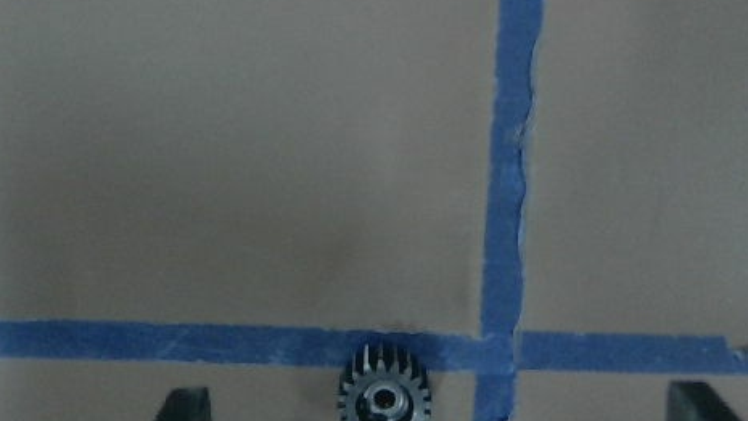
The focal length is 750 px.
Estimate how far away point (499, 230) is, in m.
0.17
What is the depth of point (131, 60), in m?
0.17
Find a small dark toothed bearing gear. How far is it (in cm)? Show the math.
Position in the image: (383, 402)
Edge pixels: (338, 396), (430, 396)
Size in the image = 430 - 338 = 92 px
Physical size ≈ 2.1 cm
Depth = focal length · physical size / size in the image = 750 · 2.1 / 92 = 17.1 cm
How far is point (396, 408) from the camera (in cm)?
17.3
